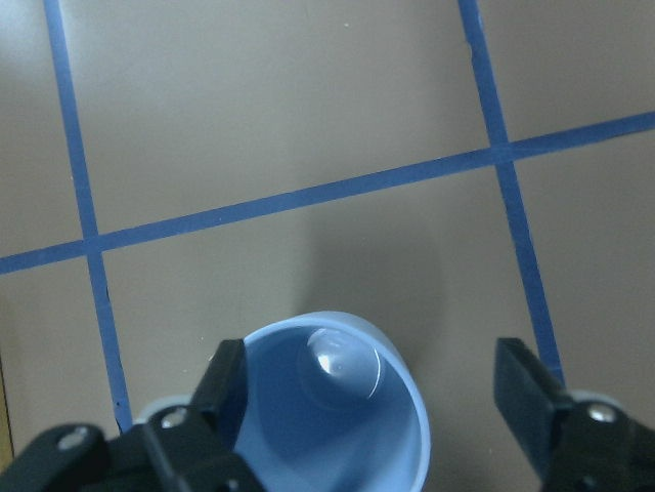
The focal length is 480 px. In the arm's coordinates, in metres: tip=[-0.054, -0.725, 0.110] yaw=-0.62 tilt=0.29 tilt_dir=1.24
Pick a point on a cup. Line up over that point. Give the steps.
Cup: at (337, 432)
Where the gripper would land: (377, 328)
Error right in the image ≈ -0.021 m
Error up in the image ≈ -0.050 m
Image right, in the arm's axes = (cos(yaw), sin(yaw)) = (cos(-0.62), sin(-0.62)) = (0.814, -0.581)
Image up, in the arm's axes = (-sin(yaw), cos(yaw)) = (0.581, 0.814)
Move = error right × image right + error up × image up = -0.021 × (0.814, -0.581) + (-0.050) × (0.581, 0.814) = (-0.046, -0.028) m
Goal = tip + move = (-0.054, -0.725) + (-0.046, -0.028) = (-0.100, -0.753) m
Distance to move = √((-0.046)² + (-0.028)²) = 0.054 m
Lined up already (within 0.02 m)? 0.054 ≥ 0.02, so no
